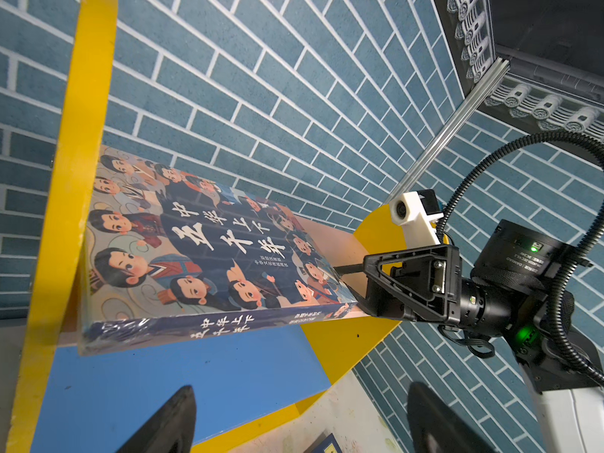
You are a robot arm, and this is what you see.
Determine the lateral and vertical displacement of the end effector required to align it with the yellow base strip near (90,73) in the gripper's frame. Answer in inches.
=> In the gripper frame, pointing the fingers straight at the yellow base strip near (90,73) calls for a shift of 3.2 in left and 3.9 in up.
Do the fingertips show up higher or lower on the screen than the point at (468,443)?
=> The fingertips are higher in the picture.
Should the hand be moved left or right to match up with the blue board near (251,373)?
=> Left, as far as I can tell.
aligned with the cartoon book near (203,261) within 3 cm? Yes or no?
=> No
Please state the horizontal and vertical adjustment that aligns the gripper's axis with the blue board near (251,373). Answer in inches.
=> The alignment correction needed for the blue board near (251,373) in the gripper frame is 3.6 in left and 13.0 in down.
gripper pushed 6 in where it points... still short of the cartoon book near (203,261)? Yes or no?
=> No
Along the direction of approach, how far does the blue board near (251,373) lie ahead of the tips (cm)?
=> 27.4 cm forward.
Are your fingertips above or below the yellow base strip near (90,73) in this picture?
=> The fingertips appear below the yellow base strip near (90,73) in the picture.
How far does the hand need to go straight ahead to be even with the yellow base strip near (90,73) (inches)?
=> Approx. 2.2 in.
